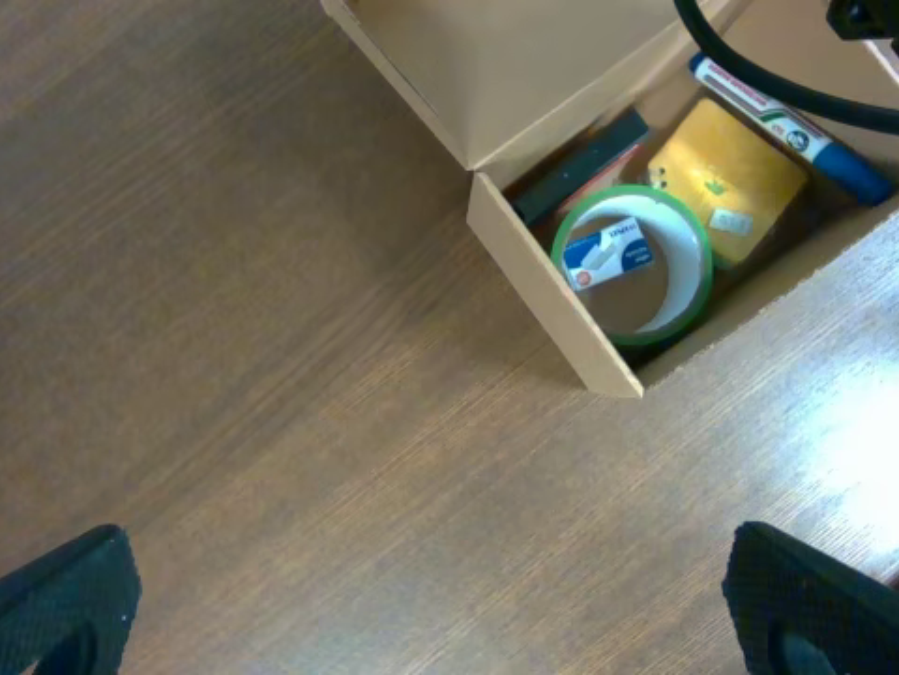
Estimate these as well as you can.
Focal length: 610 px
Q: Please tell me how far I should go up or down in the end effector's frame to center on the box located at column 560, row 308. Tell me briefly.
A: Move the gripper 2 inches down.
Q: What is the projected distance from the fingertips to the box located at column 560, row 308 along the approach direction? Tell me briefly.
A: 8 inches along the approach axis.
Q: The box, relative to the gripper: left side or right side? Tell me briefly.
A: From what I can see, right.
